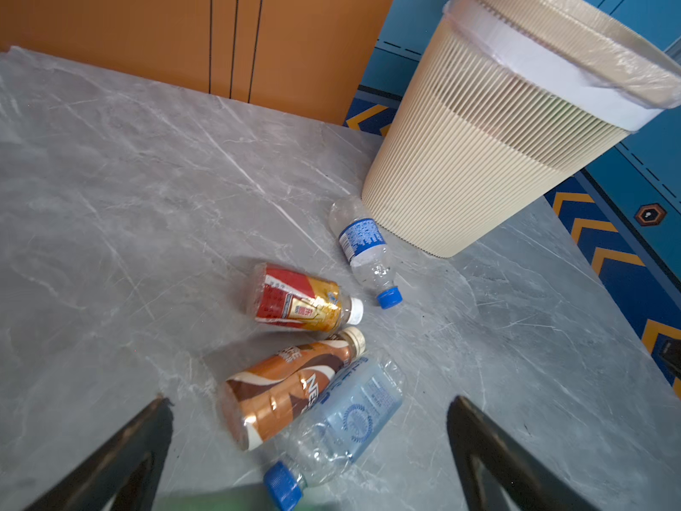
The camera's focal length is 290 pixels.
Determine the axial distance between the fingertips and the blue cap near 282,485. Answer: About 6.7 cm, forward only.
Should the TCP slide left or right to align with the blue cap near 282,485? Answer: It's left for the blue cap near 282,485.
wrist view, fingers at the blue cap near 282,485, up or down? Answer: Down in the wrist-cam view.
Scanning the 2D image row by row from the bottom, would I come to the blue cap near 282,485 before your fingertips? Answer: Yes.
